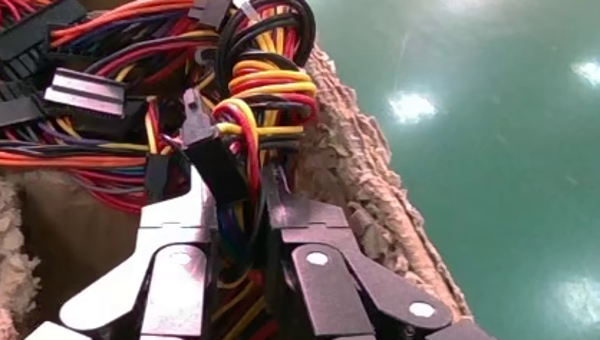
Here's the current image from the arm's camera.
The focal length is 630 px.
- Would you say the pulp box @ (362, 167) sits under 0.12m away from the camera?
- nope
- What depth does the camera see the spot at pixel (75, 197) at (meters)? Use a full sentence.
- The spot at pixel (75, 197) appears at a camera distance of 0.19m.
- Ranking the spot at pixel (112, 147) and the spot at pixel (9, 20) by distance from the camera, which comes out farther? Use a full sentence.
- Seen from the camera, of the spot at pixel (112, 147) and the spot at pixel (9, 20) the further one is the spot at pixel (9, 20).
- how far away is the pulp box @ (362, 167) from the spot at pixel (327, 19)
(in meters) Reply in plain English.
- Straight-line distance, the spot at pixel (327, 19) to the pulp box @ (362, 167): 1.79m.
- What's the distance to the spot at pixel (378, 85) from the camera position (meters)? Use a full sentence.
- From the viewpoint of this photo, the spot at pixel (378, 85) is 1.75m away.
